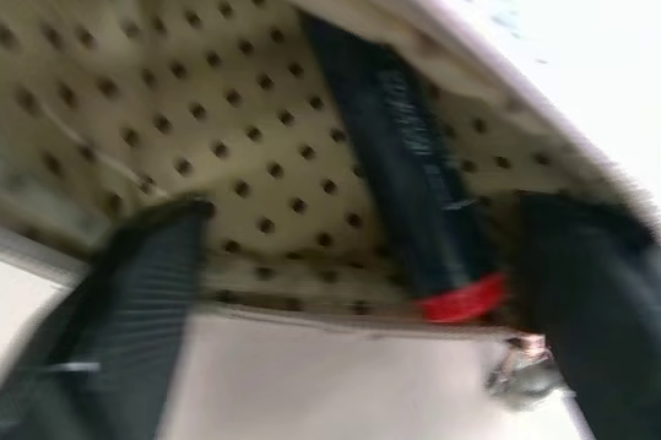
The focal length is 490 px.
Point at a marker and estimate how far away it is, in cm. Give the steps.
Location: (404, 180)
Endpoints: (364, 176), (444, 144)
Apparent span = sqrt((444 - 364)^2 + (176 - 144)^2) = 86 px
True span: about 1.7 cm
Distance from the camera = focal length * true span / apparent span = 490 * 1.7 / 86 = 9.7 cm
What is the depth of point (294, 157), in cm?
10.9
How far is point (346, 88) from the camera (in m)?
0.099
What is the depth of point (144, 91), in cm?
10.6
